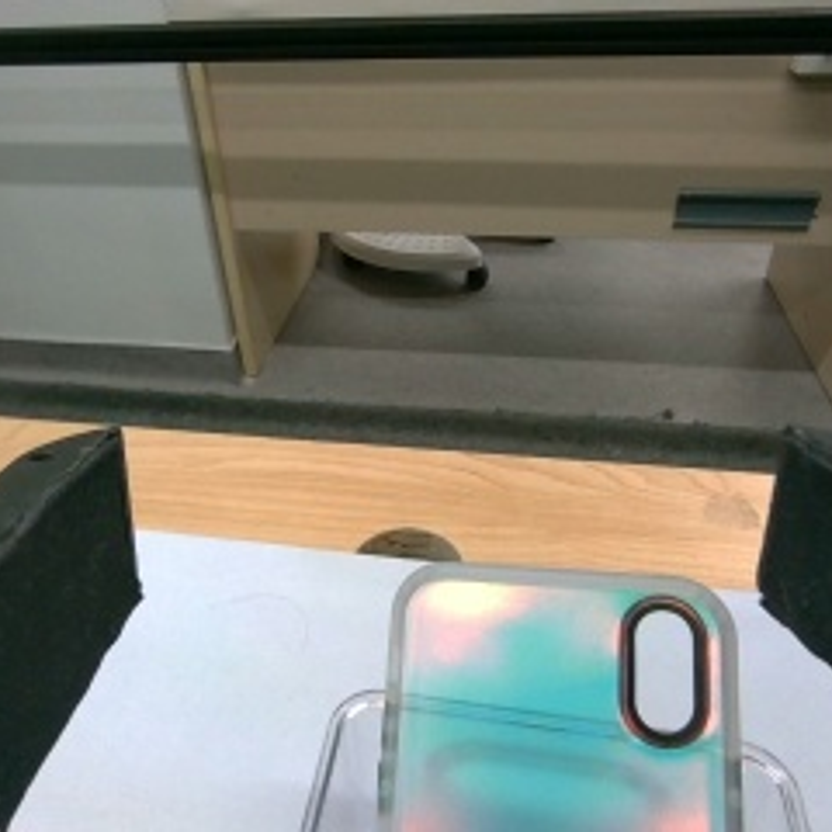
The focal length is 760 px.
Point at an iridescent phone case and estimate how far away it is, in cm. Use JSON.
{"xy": [525, 750], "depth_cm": 16.7}
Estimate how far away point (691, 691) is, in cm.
16.3
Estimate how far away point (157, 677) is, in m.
0.269
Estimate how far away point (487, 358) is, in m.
1.631
